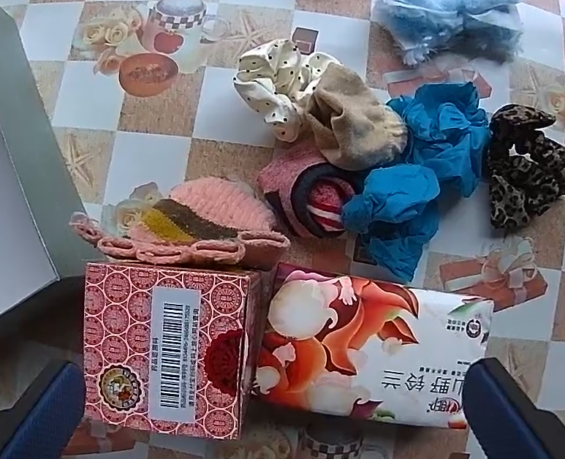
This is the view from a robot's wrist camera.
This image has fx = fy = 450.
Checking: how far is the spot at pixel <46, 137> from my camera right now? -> 33.7 centimetres
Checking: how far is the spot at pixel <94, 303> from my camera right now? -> 19.4 centimetres
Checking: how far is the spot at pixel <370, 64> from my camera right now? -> 37.2 centimetres
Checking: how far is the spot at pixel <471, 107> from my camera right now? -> 32.8 centimetres
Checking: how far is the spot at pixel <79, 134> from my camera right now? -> 35.7 centimetres
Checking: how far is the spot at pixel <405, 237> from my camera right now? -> 32.8 centimetres
